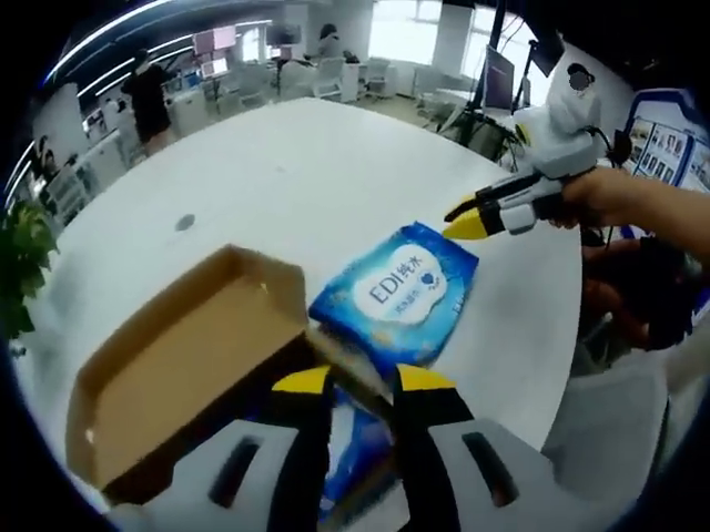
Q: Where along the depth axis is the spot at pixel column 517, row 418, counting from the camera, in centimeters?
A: 17.5
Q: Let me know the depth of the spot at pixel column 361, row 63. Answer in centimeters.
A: 321.1
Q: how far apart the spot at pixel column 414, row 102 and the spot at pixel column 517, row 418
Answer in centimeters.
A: 503.6
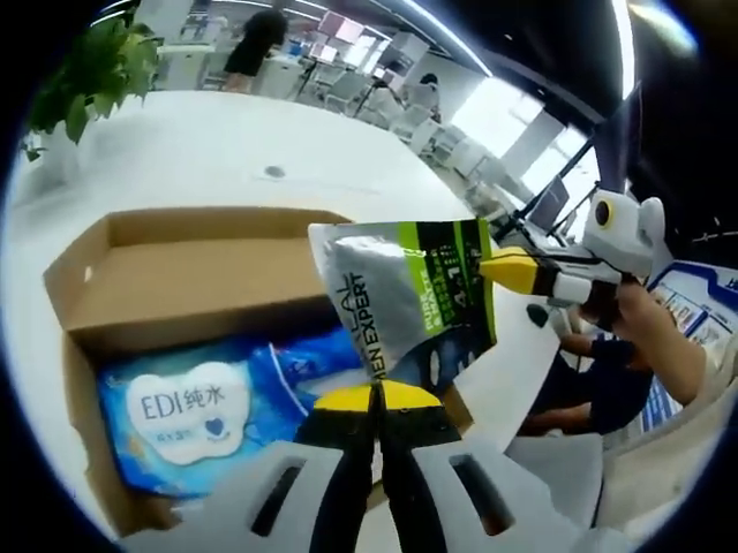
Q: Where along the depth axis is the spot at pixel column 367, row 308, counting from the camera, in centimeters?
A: 12.8
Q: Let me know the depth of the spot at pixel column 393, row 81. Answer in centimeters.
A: 291.6
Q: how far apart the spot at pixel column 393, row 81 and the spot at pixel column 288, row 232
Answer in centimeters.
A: 396.8
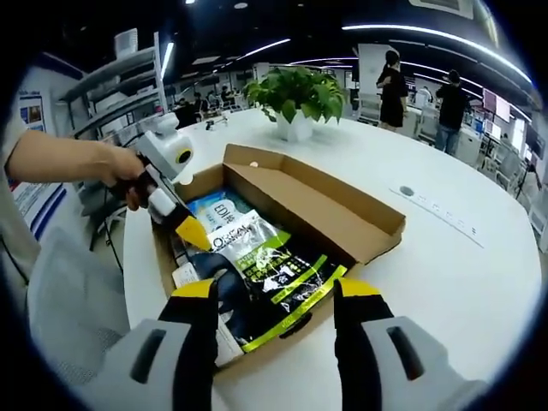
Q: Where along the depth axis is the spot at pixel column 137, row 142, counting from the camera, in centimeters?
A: 19.0
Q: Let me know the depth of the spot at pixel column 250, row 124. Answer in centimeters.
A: 100.8
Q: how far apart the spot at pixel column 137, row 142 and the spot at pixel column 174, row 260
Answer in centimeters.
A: 17.8
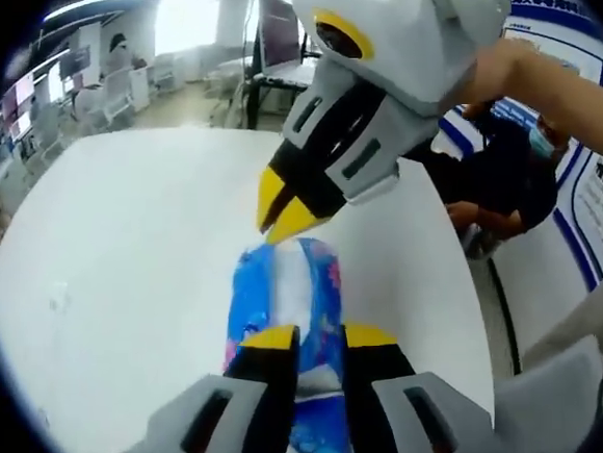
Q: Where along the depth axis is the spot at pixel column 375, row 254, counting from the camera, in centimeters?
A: 26.5
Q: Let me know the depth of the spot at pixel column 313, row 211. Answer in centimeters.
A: 12.9
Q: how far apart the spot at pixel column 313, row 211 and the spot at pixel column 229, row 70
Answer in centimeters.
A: 215.9
